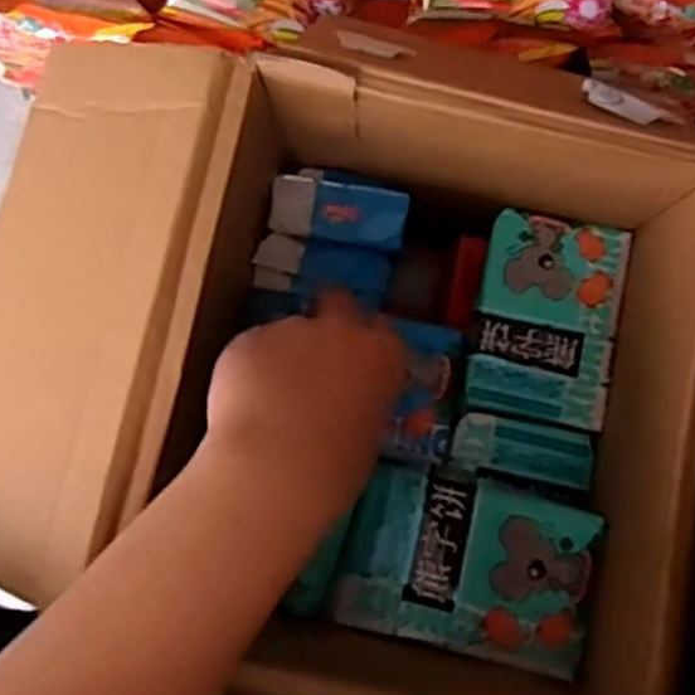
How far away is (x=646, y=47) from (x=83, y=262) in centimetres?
36.4

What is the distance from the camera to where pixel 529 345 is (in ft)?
1.83

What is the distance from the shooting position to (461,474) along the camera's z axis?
1.820 feet

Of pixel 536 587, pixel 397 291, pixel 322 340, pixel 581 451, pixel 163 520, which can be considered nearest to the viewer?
pixel 163 520

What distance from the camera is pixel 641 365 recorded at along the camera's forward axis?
0.52 m

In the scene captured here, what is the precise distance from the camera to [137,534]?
0.35 m

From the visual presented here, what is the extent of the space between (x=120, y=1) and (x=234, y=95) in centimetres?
21.1

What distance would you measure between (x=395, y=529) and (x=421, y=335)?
117 millimetres

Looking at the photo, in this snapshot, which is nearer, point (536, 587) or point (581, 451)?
point (536, 587)

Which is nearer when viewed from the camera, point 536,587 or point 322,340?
point 322,340

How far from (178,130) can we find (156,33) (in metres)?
0.17

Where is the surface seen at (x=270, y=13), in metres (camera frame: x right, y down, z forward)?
(-0.047, -0.201, 0.516)

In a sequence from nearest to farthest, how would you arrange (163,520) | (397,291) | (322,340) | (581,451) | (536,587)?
(163,520) → (322,340) → (536,587) → (581,451) → (397,291)

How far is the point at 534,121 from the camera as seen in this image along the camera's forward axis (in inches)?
16.90

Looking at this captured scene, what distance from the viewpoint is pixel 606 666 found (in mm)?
482

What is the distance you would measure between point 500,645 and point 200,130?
0.31 metres

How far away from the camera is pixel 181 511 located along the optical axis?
353 mm

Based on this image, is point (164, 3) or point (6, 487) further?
point (164, 3)

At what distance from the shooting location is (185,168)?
414mm

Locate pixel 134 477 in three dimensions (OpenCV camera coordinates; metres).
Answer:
(-0.093, 0.055, 0.414)

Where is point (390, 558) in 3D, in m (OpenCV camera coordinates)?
(0.025, 0.112, 0.513)

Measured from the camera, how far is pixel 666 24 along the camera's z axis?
545 millimetres
